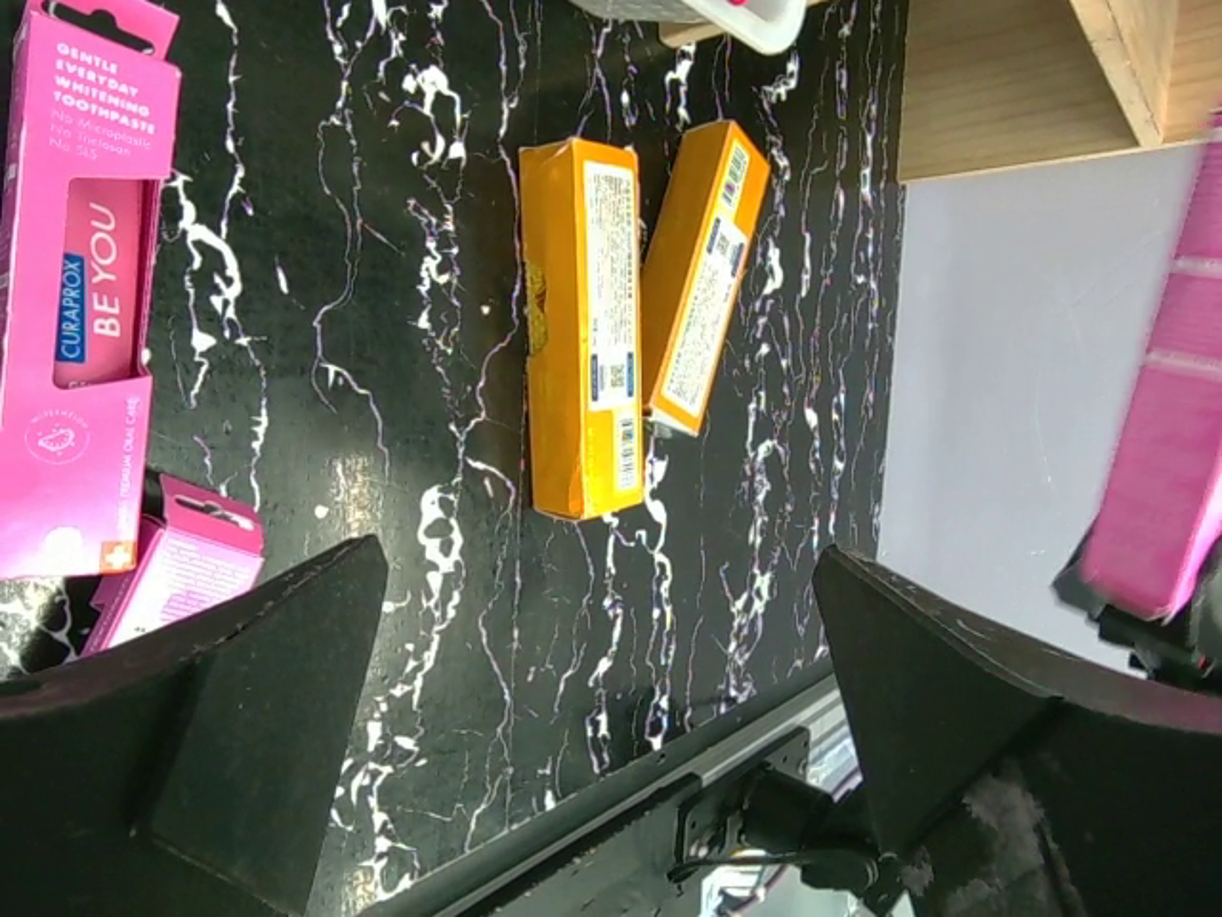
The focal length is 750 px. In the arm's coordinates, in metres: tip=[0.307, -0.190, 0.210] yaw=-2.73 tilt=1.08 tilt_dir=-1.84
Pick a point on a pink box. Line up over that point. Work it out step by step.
Pink box: pixel (96, 104)
Where the gripper would land: (204, 474)
Offset right in the image ~ -0.038 m
Offset up in the image ~ 0.115 m
Image right, in the arm's axes = (cos(yaw), sin(yaw)) = (cos(-2.73), sin(-2.73)) = (-0.916, -0.400)
Image up, in the arm's axes = (-sin(yaw), cos(yaw)) = (0.400, -0.916)
Move = offset right * image right + offset up * image up = -0.038 * (-0.916, -0.400) + 0.115 * (0.400, -0.916) = (0.081, -0.090) m
New position = tip + move = (0.307, -0.190) + (0.081, -0.090) = (0.388, -0.280) m
Distance to move = sqrt(0.081**2 + (-0.090)**2) = 0.121 m
Lined up before the move (within 0.02 m)? 0.121 >= 0.02, so no
